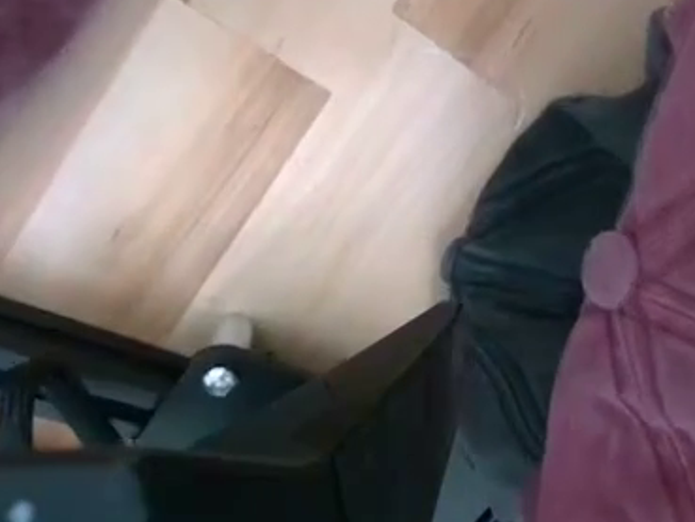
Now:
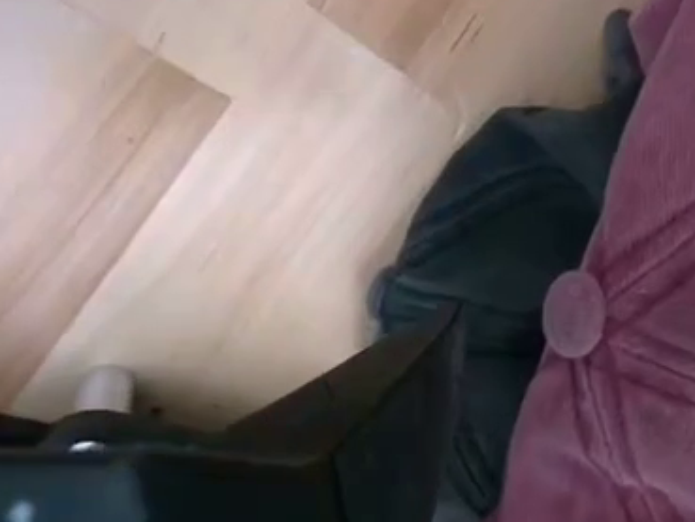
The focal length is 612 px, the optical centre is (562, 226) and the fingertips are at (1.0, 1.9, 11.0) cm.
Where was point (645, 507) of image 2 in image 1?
[672, 447]
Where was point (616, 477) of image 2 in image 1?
[647, 419]
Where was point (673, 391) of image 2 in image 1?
out of view
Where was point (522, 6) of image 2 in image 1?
[573, 7]
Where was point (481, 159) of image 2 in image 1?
[538, 144]
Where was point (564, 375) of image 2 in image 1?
[601, 325]
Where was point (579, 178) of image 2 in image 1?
[623, 157]
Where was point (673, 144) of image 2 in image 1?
[693, 121]
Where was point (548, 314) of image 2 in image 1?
[587, 270]
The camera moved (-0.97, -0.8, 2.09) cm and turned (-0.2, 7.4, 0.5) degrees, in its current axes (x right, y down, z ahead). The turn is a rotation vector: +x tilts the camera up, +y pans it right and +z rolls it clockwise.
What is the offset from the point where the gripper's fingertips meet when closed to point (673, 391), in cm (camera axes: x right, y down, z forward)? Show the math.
In image 1: out of view, so can't triangulate
Depth by eye ≈ 11.9 cm
Right of the camera = (x - centre x) × depth / focal length = (673 - 562) × 11.9 / 612 = 2.2 cm
Down from the camera = (y - centre y) × depth / focal length = (391 - 226) × 11.9 / 612 = 3.2 cm
From the fingertips = (right, down, depth) - fingertips = (2.2, 3.2, 11.9) - (1.0, 1.9, 11.0) = (1.2, 1.3, 0.9) cm
Would the fingertips close on that exact spot? maybe
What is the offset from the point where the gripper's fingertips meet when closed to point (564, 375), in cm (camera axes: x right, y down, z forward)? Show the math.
In image 1: (601, 325)
Lens distortion: small
Corrected for the turn = (601, 325) rotated by (0.2, -7.4, -0.5) degrees = (523, 323)
Parallax in y = 323 - 375 = -52 px
Pixels from centre = 323 - 226 = 97 px
Depth = (focal length × move down - pixels from centre × move ahead) / parallax = (612 × (-0.8) - 97 × 2.09) / (-52) = (-489.6 - 202.73) / (-52) = -692.33 / (-52) = 13.3 cm
Right of the camera = (x - centre x) × depth / focal length = (564 - 562) × 13.3 / 612 = 0.0 cm
Down from the camera = (y - centre y) × depth / focal length = (375 - 226) × 13.3 / 612 = 3.2 cm
From the fingertips = (right, down, depth) - fingertips = (0.0, 3.2, 13.3) - (1.0, 1.9, 11.0) = (-1.0, 1.3, 2.3) cm
Would the fingertips close on that exact spot? no
